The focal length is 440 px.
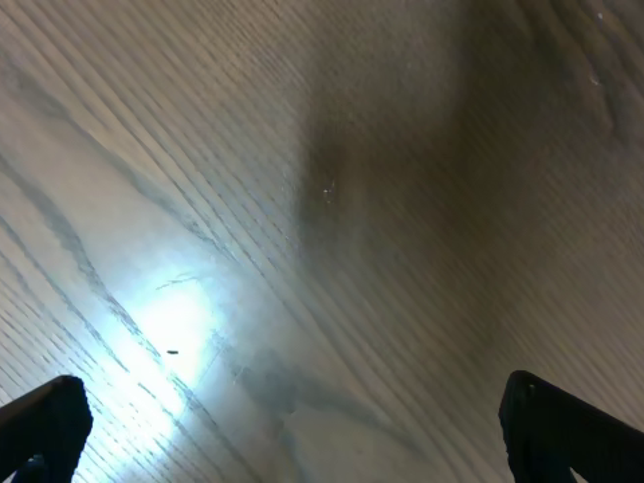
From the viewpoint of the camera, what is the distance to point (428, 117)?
22.4 cm

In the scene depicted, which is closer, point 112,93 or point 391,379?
point 112,93

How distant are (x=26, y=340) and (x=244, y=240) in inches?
5.35

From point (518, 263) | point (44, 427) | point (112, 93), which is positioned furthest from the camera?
point (518, 263)

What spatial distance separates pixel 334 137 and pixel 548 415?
167 mm

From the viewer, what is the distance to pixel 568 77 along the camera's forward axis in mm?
225

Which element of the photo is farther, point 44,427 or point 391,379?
point 391,379

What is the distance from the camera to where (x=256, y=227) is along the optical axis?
226 mm

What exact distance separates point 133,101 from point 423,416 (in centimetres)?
22.8

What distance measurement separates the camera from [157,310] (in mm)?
229

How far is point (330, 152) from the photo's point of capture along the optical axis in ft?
0.731

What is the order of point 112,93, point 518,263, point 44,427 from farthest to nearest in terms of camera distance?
point 518,263 > point 112,93 > point 44,427

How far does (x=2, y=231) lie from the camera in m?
0.219

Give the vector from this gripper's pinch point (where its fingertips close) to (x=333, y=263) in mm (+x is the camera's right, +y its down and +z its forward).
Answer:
(15, -22, 136)

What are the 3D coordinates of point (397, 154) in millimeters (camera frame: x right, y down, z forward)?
(38, -44, 225)

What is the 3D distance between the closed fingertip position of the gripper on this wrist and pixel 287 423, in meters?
0.161

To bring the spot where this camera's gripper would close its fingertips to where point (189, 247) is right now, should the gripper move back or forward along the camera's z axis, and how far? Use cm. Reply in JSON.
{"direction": "forward", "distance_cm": 13.0}

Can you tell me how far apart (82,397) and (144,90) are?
170 millimetres

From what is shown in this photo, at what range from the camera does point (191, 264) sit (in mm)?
226

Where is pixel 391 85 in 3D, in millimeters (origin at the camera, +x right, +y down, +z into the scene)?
(34, -78, 220)

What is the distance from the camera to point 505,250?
0.768ft

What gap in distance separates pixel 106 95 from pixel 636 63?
10.39 inches

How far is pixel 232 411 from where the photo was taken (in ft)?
0.780

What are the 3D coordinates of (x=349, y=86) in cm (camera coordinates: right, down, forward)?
(1.3, -7.7, 21.9)

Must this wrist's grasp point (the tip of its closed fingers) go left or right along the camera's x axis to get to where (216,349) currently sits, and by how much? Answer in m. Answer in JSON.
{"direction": "left", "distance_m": 0.048}

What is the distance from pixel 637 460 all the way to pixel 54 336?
0.253 metres
